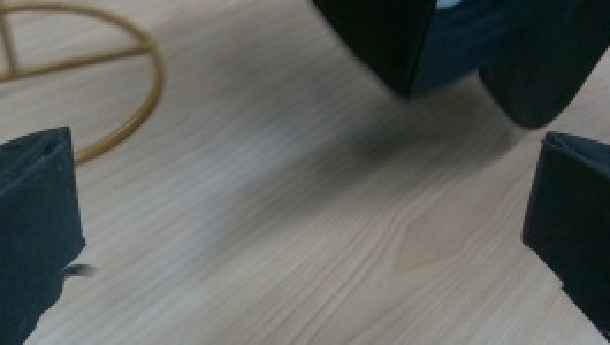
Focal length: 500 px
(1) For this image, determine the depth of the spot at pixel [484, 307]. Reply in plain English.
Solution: About 210 mm.
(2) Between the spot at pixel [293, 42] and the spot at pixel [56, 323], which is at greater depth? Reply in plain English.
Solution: The spot at pixel [293, 42] is further.
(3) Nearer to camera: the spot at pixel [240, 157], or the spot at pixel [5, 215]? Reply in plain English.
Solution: The spot at pixel [5, 215], it seems.
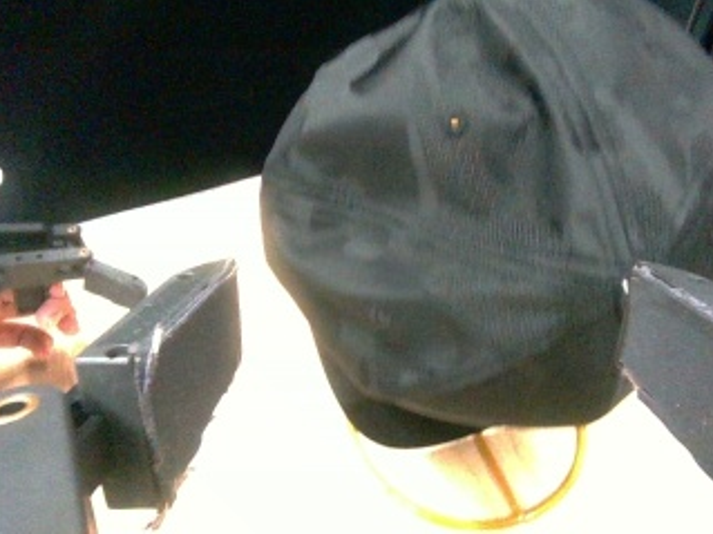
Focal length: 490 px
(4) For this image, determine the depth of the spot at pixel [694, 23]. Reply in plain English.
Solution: About 1169 mm.
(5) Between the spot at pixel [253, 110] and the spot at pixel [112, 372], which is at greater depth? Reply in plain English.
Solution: The spot at pixel [253, 110] is further.
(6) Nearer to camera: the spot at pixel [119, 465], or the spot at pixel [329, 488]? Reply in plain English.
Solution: The spot at pixel [119, 465], it seems.
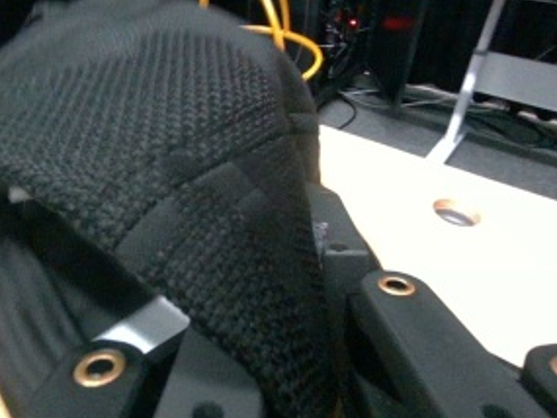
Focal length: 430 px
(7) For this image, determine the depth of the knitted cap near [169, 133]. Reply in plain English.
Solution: About 68 mm.
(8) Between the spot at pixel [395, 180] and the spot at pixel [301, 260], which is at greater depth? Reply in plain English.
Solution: The spot at pixel [395, 180] is further.
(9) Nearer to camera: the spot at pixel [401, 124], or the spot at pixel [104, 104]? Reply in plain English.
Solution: The spot at pixel [104, 104], it seems.
